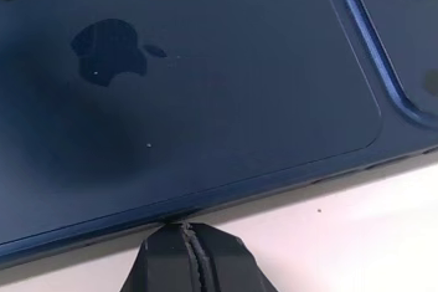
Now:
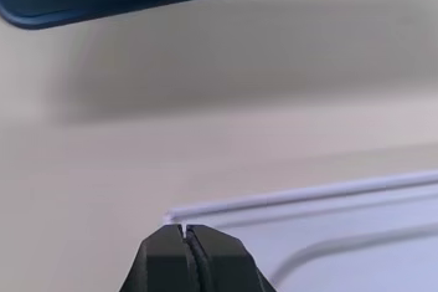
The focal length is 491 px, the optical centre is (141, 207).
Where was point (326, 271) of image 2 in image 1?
out of view
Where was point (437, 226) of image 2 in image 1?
out of view
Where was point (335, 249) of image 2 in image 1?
out of view
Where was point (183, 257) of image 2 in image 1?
on the gripper
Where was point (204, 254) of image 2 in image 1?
on the gripper
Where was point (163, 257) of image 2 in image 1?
on the gripper
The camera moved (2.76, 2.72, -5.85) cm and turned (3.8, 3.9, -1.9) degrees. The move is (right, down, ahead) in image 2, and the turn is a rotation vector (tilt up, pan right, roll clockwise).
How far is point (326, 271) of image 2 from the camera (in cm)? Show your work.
In image 1: out of view, so can't triangulate
Estimated depth ≈ 13.3 cm
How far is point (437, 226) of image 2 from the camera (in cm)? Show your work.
In image 1: out of view, so can't triangulate
Estimated depth ≈ 14.6 cm
